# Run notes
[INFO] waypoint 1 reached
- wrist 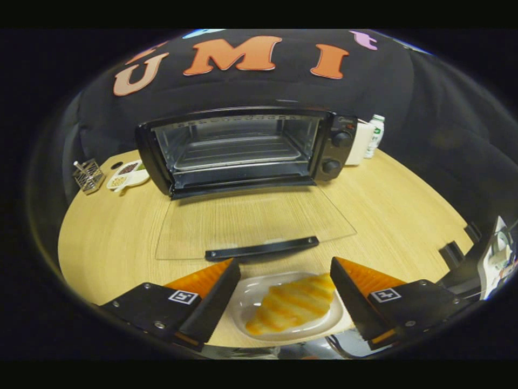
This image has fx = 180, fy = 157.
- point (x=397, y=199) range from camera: 36 centimeters
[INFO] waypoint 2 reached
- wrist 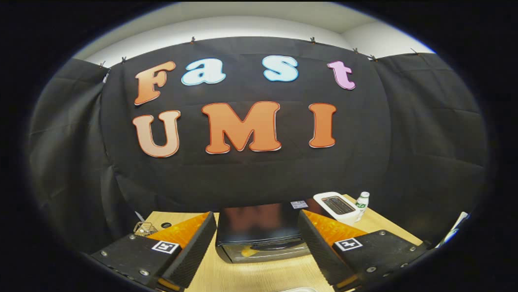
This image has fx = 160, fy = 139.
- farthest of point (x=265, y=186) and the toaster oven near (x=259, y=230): point (x=265, y=186)
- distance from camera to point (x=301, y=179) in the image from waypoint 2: 88 centimeters
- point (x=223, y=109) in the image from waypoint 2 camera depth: 77 centimeters
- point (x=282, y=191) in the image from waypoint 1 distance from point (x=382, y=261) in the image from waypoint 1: 26 centimeters
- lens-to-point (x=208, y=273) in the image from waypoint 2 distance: 33 centimeters
